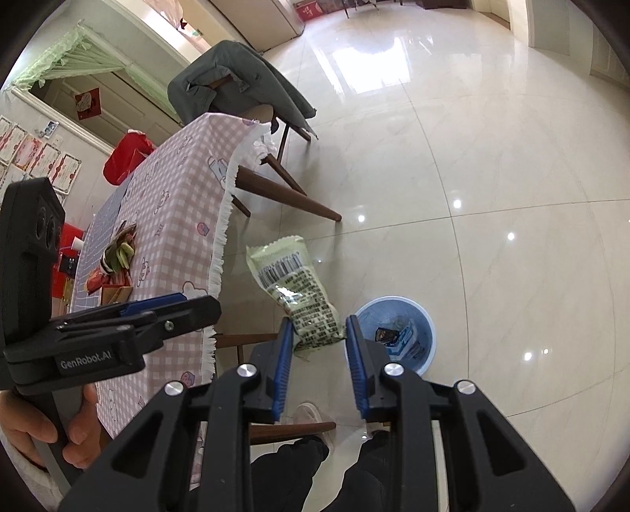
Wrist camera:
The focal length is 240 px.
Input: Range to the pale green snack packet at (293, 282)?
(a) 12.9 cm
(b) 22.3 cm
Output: a
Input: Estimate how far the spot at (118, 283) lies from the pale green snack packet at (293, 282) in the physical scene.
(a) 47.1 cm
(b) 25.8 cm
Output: a
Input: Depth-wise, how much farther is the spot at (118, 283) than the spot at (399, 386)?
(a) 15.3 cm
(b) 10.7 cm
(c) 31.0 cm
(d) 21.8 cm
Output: c
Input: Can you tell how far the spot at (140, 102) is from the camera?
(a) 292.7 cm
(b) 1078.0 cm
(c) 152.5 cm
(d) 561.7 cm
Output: c
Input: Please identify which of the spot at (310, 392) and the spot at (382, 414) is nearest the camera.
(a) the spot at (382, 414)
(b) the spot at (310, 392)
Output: a
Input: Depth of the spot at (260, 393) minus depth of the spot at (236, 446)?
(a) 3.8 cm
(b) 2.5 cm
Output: b
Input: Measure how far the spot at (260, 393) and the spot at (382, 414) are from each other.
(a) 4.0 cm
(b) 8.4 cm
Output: a
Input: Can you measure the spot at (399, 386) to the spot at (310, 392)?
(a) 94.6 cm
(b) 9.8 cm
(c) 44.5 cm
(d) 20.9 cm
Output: a
